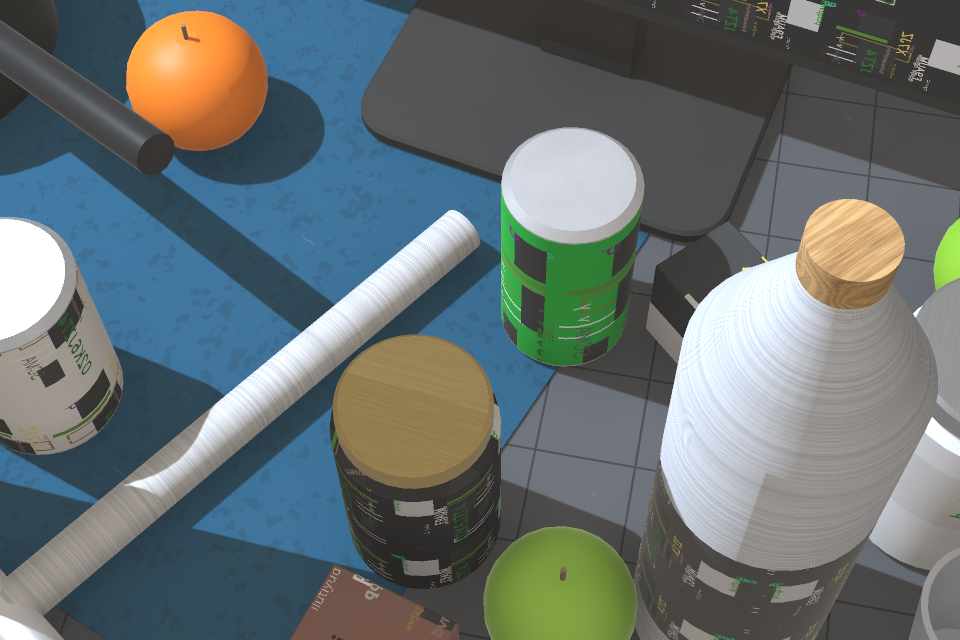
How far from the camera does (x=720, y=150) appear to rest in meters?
0.850

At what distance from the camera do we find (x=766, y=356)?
1.608 feet

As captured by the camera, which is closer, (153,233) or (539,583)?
(539,583)

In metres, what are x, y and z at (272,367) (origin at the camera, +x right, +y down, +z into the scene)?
(-0.104, 0.024, 0.765)

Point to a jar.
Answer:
(418, 460)

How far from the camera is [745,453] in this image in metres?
0.507

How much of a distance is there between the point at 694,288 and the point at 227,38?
287 mm

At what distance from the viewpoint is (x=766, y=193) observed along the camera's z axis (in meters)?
0.849

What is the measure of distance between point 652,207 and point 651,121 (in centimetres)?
5.9

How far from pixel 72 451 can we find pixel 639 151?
34.4cm

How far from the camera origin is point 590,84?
0.875 meters

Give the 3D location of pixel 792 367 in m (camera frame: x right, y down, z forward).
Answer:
(0.099, 0.015, 0.485)

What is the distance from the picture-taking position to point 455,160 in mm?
851

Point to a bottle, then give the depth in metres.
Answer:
(784,436), 0.498 metres

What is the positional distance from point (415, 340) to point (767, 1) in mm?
267

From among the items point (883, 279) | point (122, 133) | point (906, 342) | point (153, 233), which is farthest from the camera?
point (153, 233)

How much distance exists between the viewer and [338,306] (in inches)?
30.89

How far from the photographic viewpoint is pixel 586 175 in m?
0.704

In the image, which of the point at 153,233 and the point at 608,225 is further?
the point at 153,233
